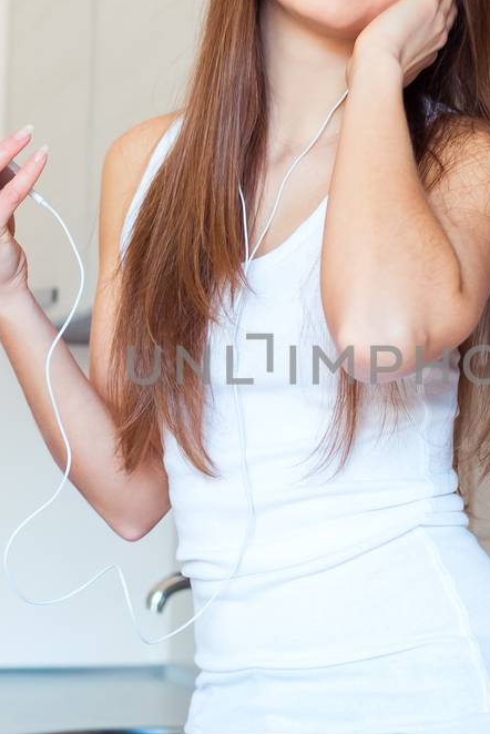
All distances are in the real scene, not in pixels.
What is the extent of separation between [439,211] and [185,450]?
0.79 feet

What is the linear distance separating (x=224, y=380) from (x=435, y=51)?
0.27m

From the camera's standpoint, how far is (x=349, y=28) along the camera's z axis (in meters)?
1.16

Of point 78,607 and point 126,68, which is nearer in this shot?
point 126,68

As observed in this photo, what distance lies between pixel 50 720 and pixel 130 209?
1.17 meters

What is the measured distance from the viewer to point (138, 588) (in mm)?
2702

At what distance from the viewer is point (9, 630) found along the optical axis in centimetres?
265

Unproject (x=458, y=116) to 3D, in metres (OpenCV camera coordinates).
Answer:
(0.15, -0.18, 1.11)

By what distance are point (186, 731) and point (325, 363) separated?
0.88 ft

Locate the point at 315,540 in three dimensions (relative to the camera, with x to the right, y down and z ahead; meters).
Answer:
(0.05, 0.11, 1.03)

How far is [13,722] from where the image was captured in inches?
86.5

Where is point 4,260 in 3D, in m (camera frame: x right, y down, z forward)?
(-0.17, -0.08, 1.16)

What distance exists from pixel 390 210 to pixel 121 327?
1.02 feet

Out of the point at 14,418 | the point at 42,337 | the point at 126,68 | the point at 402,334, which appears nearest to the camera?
the point at 402,334

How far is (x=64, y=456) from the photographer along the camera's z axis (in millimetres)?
1206

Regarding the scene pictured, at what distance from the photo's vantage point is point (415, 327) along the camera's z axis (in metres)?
0.94

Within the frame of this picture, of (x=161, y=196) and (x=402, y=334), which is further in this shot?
(x=161, y=196)

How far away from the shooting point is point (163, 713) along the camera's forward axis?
232 centimetres

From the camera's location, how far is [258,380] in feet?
3.55

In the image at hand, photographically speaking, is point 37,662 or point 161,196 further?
point 37,662

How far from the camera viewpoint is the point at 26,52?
104 inches

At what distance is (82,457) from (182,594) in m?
1.46

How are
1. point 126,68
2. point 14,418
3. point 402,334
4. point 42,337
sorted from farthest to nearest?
1. point 14,418
2. point 126,68
3. point 42,337
4. point 402,334
